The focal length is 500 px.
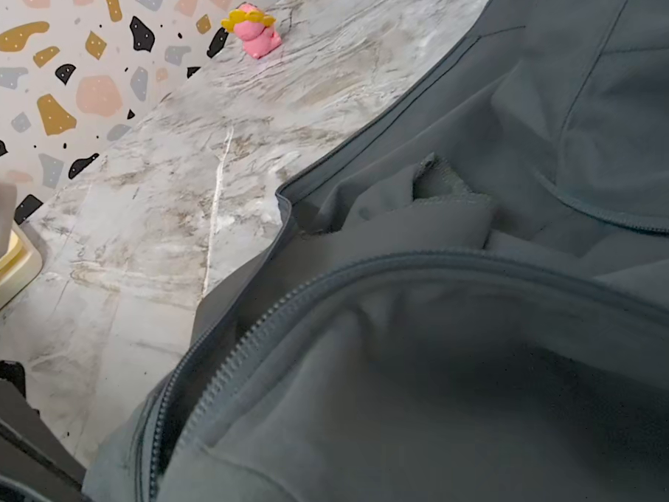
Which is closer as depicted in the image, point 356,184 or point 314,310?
point 314,310

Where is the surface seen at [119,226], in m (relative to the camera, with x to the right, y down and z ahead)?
(-0.207, -0.023, 0.445)

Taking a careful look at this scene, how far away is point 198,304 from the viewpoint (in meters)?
0.352

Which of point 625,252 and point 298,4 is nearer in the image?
point 625,252

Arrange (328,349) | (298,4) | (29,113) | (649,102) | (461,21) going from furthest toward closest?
(298,4) → (29,113) → (461,21) → (649,102) → (328,349)

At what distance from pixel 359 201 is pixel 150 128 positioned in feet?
1.149

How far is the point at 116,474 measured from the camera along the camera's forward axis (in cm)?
11.7

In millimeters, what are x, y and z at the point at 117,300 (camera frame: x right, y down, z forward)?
(-178, 38, 378)

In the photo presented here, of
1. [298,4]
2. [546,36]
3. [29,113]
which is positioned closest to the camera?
[546,36]

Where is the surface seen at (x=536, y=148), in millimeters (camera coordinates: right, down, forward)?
(101, -51, 316)

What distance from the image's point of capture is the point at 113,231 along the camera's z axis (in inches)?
17.40

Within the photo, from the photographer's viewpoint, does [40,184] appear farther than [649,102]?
Yes

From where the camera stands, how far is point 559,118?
30.7 cm

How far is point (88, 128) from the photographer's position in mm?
600

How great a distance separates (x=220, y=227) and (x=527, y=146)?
0.212 metres

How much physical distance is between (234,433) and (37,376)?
13.37 inches

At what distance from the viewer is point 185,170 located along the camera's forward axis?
47.2cm

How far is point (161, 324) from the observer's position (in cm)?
34.9

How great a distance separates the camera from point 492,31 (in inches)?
16.27

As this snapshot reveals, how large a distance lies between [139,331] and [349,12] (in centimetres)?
40.0

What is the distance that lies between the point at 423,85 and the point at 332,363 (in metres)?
0.342

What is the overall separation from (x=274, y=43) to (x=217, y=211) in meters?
0.242

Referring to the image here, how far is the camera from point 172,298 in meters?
0.362
